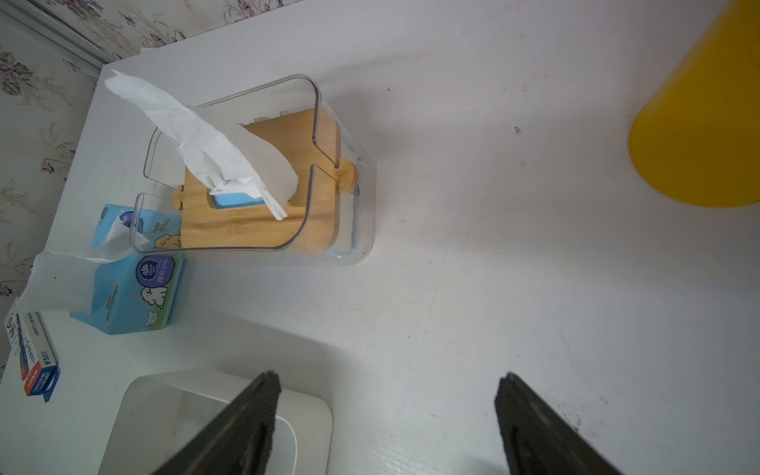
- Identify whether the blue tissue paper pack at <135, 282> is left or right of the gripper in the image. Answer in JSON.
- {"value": "left"}
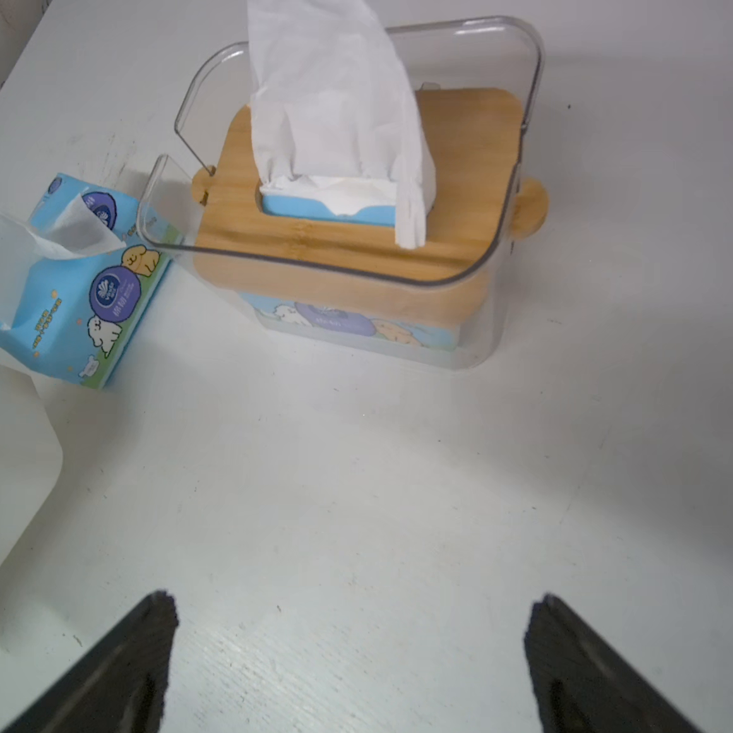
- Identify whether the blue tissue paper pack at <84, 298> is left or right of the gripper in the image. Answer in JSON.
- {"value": "left"}
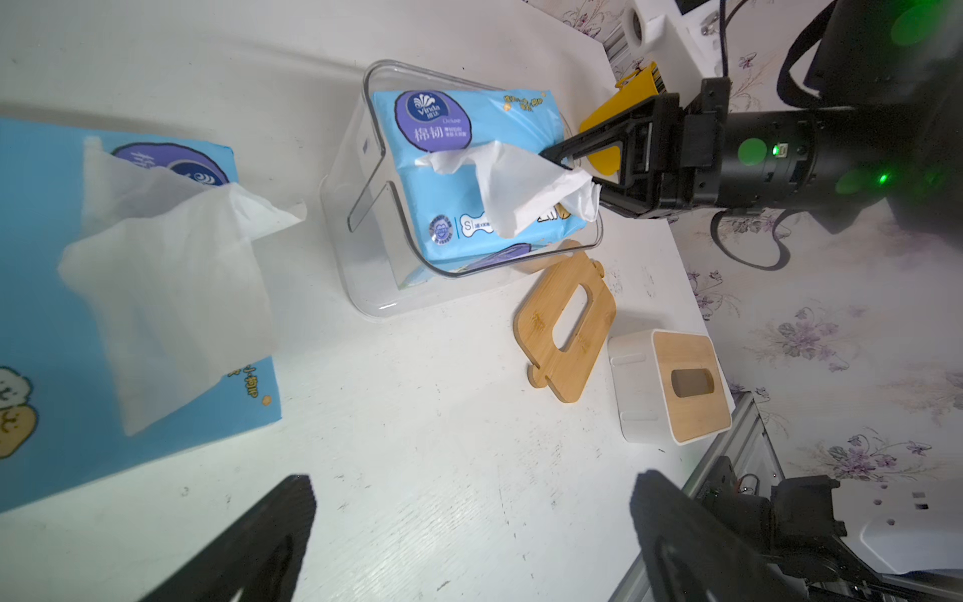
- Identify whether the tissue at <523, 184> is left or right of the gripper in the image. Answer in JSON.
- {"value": "right"}
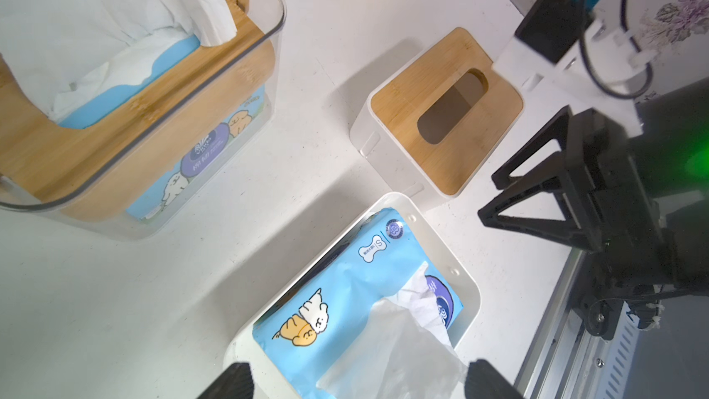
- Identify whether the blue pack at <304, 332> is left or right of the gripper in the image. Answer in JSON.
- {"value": "left"}
